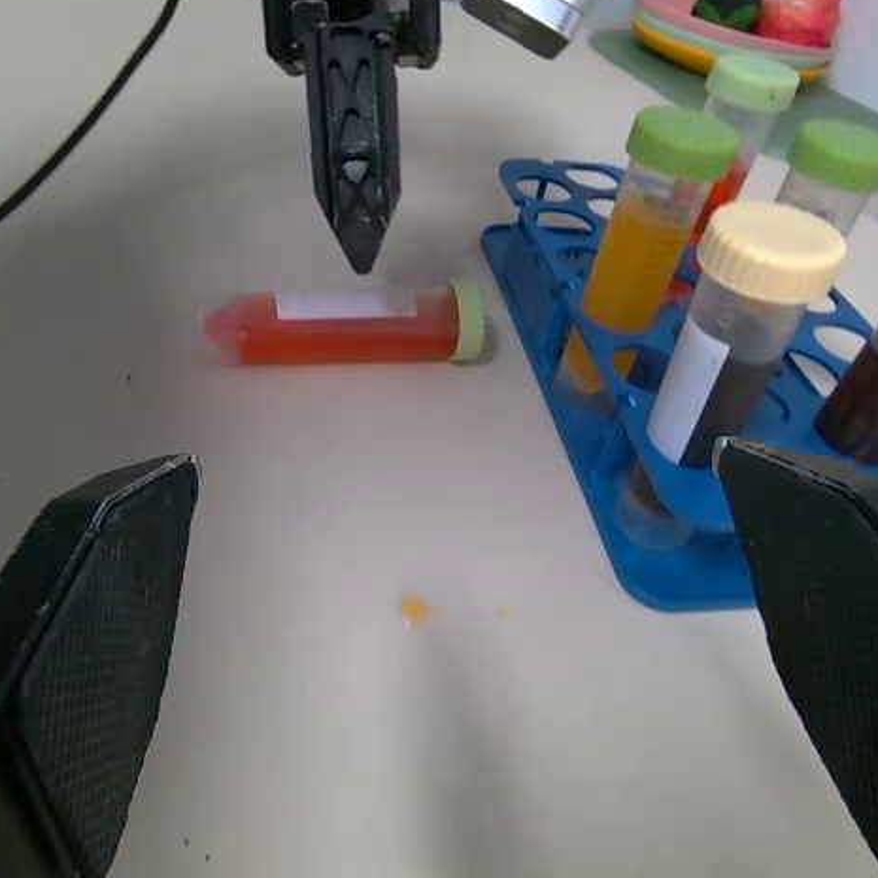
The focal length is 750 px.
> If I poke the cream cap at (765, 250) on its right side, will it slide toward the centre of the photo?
Yes.
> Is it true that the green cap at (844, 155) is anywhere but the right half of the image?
No.
